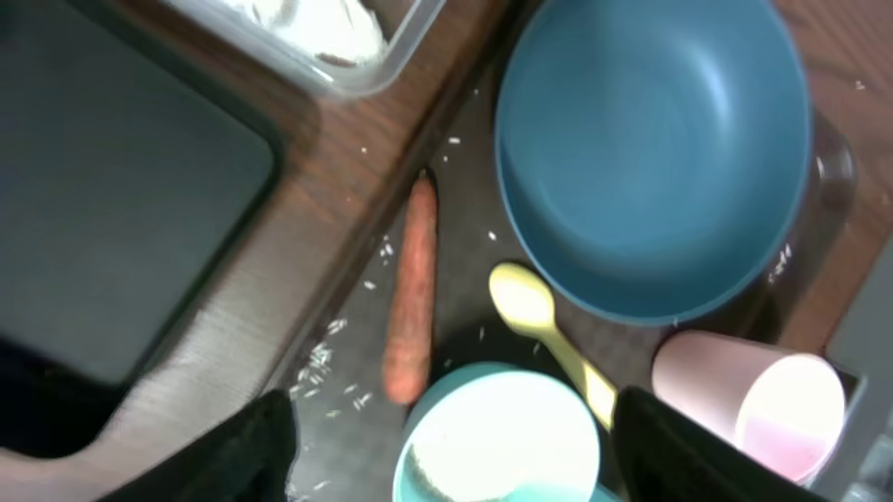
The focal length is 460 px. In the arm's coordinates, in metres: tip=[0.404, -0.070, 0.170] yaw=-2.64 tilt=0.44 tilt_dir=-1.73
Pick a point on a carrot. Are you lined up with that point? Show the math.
Carrot: at (409, 307)
Spot straight below the gripper: (363, 275)
Gap right in the image ~ 0.023 m
Gap up in the image ~ -0.015 m
Image right, in the arm's axes = (cos(yaw), sin(yaw)) = (cos(-2.64), sin(-2.64)) = (-0.877, -0.481)
Image up, in the arm's axes = (-sin(yaw), cos(yaw)) = (0.481, -0.877)
Move = gap right * image right + gap up * image up = 0.023 * (-0.877, -0.481) + (-0.015) * (0.481, -0.877) = (-0.027, 0.002) m
Goal = tip + move = (0.404, -0.070) + (-0.027, 0.002) = (0.377, -0.068) m
Distance to move = sqrt((-0.027)**2 + 0.002**2) = 0.027 m
Lined up (within 0.02 m)? 0.027 >= 0.02, so no
